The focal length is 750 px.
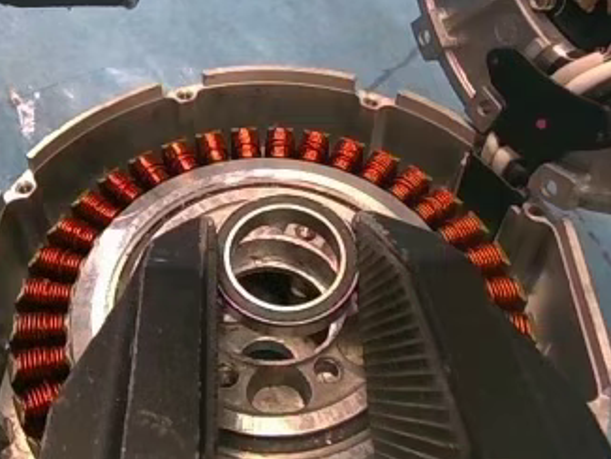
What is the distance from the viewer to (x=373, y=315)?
0.10 metres

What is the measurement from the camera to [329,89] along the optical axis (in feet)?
0.45

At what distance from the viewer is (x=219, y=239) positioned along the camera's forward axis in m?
0.11

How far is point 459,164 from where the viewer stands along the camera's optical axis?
13.5 centimetres

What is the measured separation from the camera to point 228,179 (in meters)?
0.12

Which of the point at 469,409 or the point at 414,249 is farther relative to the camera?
the point at 414,249

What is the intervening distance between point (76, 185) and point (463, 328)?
0.250ft

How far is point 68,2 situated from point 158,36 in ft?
0.19

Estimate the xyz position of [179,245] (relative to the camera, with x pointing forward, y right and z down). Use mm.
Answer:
(92, -16, 2)

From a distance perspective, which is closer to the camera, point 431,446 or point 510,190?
point 431,446

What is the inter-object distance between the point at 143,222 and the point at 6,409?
1.33 inches

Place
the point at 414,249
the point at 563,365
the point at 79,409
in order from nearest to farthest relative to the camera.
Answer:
the point at 79,409 < the point at 414,249 < the point at 563,365

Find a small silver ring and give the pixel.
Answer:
(292, 258)

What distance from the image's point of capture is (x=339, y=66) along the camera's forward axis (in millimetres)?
188

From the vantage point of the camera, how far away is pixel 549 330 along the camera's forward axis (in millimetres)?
117

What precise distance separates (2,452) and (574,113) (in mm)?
95

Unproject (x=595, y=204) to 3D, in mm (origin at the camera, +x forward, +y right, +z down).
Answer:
(119, 43, -4)

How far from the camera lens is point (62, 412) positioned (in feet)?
0.22
